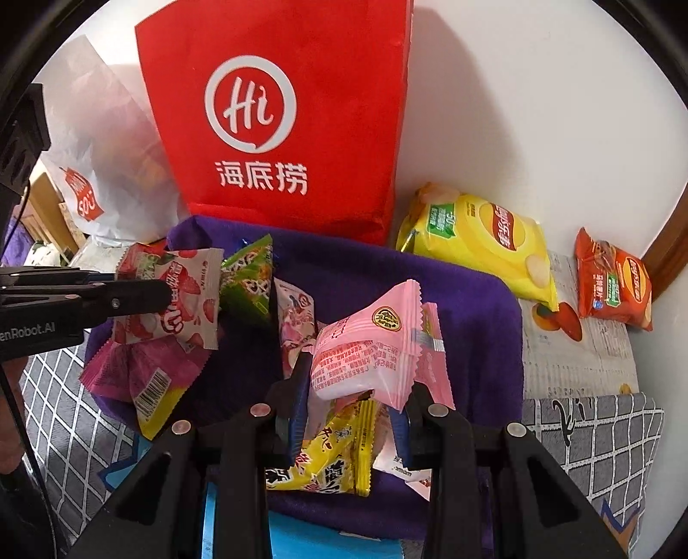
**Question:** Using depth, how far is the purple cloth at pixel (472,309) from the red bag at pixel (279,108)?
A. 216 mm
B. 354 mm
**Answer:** A

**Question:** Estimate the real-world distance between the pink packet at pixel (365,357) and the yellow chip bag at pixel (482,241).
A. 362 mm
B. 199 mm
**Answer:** B

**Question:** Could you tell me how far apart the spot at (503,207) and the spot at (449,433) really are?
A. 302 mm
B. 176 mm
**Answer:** A

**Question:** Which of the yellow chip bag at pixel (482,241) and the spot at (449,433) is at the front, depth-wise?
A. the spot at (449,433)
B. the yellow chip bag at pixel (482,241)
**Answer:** A

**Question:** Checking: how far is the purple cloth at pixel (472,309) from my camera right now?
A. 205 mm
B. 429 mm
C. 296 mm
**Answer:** A

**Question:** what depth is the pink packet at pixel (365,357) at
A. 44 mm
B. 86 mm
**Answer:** B

